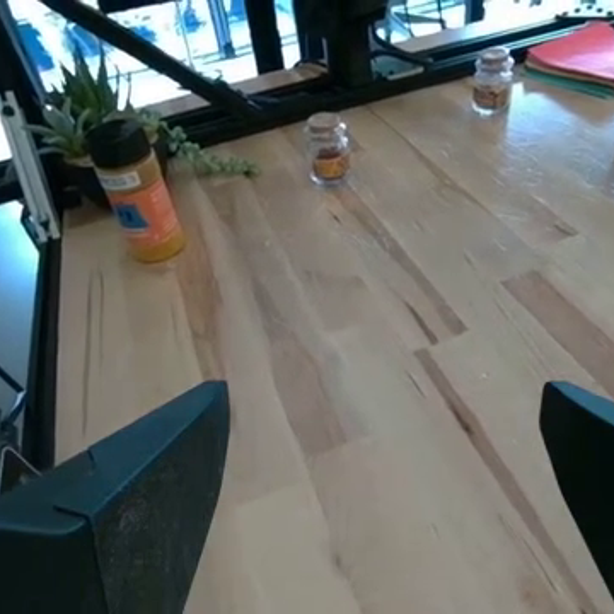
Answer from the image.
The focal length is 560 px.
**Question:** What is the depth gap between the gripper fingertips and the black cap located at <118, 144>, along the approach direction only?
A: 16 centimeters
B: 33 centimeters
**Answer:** B

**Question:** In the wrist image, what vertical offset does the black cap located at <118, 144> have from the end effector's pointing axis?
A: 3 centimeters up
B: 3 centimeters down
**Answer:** A

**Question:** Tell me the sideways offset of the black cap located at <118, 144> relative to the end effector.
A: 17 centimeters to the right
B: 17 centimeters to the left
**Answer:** B

